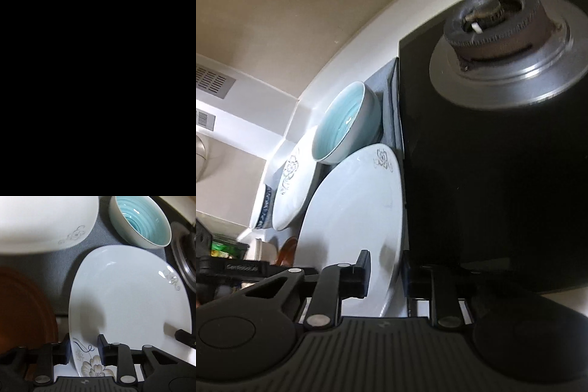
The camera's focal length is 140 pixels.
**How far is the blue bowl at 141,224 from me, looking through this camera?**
9.4 inches

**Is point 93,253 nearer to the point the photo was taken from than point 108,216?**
Yes

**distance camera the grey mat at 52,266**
6.4 inches

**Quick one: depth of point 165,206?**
13.9 inches

